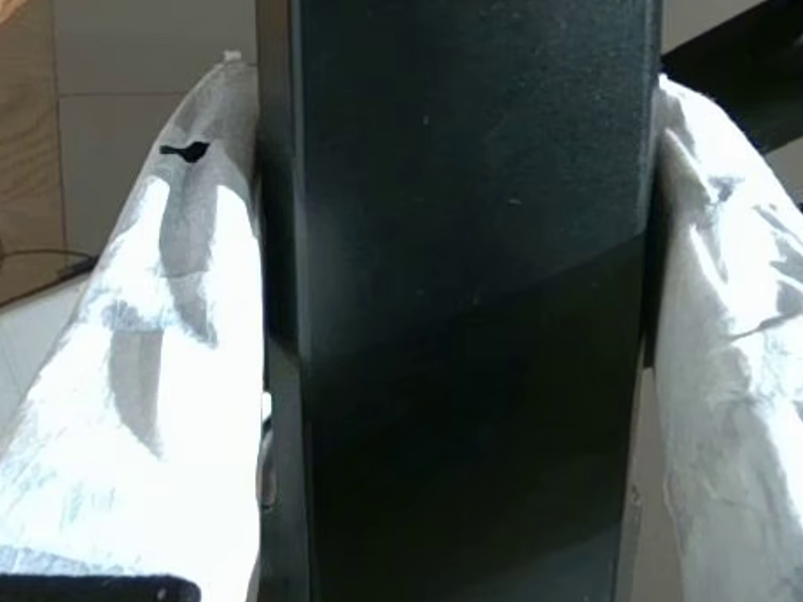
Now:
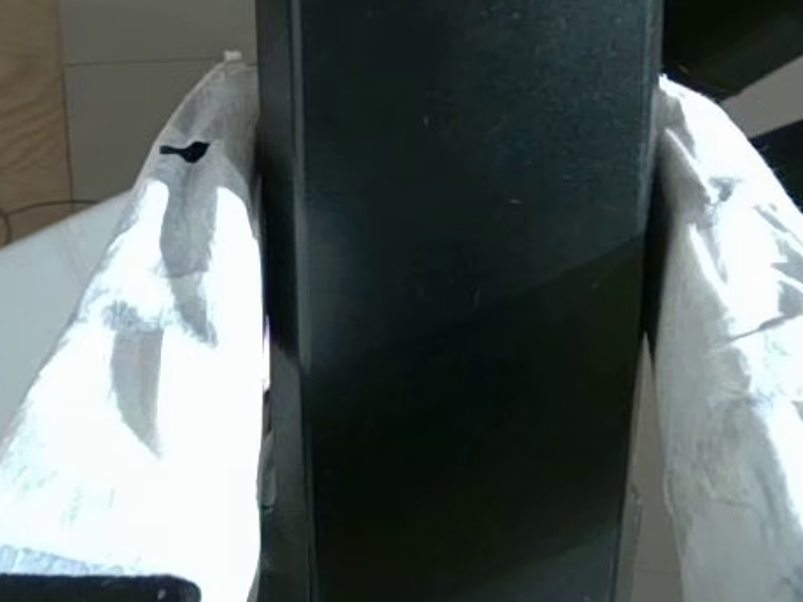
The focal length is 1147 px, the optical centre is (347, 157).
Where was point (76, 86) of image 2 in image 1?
[68, 117]
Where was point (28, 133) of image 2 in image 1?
[20, 163]
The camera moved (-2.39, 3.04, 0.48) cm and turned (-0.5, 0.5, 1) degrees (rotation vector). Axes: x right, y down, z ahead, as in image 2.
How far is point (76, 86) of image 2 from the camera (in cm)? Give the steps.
Same point in image 1: (68, 117)
Lens distortion: small
With the camera's turn undone = (68, 117) rotated by (0.5, -0.5, -1) degrees = (57, 112)
Shift in y = 112 - 86 = 26 px
Pixels from centre = 112 - 157 = -45 px
Depth = (focal length · move down - pixels from centre · move ahead) / shift = (1147 · 3.04 - (-45) · 0.48) / 26 = (3486.88 - (-21.6)) / 26 = 3508.48 / 26 = 134.9 cm
